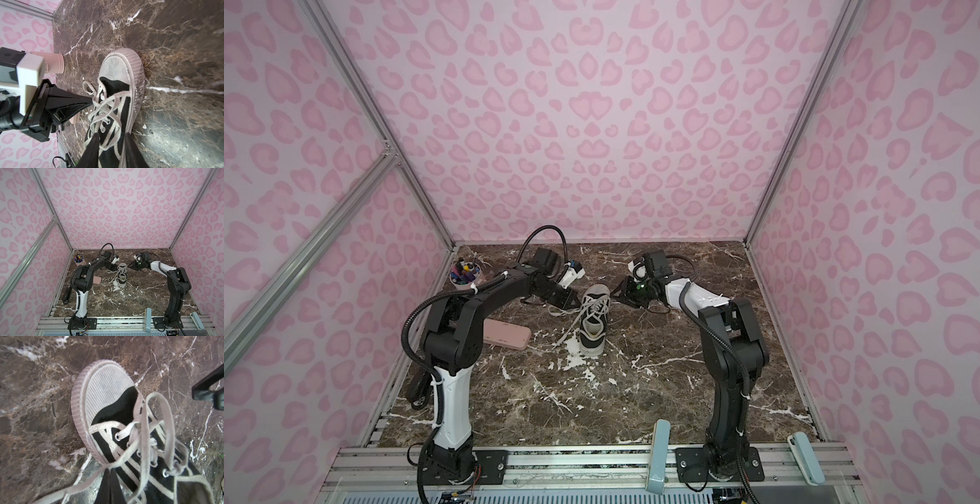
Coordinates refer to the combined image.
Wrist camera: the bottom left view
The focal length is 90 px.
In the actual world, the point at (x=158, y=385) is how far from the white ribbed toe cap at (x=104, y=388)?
approx 14.1cm
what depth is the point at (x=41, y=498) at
Looks like 10.4cm.
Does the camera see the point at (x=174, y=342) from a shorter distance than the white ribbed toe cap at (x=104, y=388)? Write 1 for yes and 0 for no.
0
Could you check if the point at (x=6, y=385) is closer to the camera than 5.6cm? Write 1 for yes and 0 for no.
0
